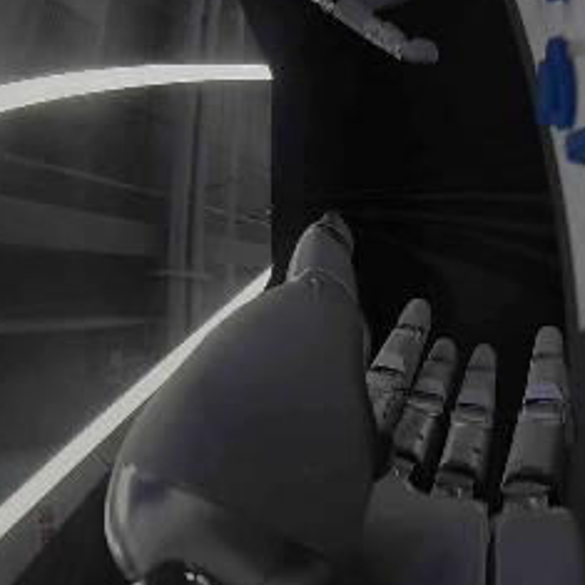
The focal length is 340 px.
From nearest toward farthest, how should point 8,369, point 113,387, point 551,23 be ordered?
point 551,23
point 8,369
point 113,387

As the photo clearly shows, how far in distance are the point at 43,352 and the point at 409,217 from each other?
85.48 inches

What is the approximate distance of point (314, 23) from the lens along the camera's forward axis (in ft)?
4.269

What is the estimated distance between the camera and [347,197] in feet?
4.233

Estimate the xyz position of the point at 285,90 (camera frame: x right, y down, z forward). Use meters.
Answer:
(-0.044, -0.803, 1.575)

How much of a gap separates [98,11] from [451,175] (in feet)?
8.788

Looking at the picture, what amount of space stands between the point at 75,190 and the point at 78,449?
1311 mm

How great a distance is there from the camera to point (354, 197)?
126.6 centimetres

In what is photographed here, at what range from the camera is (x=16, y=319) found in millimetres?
1680

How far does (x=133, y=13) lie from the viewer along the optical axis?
7.267ft

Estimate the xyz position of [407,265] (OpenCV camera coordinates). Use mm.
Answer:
(356, -67, 1020)

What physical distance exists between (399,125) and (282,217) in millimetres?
599

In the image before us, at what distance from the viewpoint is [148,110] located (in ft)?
7.343

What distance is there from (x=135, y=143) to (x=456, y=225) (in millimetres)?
2151

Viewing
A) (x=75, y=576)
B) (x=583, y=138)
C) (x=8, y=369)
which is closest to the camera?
(x=583, y=138)

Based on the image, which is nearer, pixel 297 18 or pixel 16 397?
pixel 297 18

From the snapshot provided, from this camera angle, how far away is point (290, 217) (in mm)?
1475

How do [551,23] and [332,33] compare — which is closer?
[551,23]

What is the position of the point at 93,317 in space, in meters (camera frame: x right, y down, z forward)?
(-1.313, 0.143, 2.035)

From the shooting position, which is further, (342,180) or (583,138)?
(342,180)

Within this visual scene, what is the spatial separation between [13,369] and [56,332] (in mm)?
338

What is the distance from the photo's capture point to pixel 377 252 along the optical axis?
3.640 ft

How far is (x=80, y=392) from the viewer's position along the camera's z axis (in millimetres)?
2015
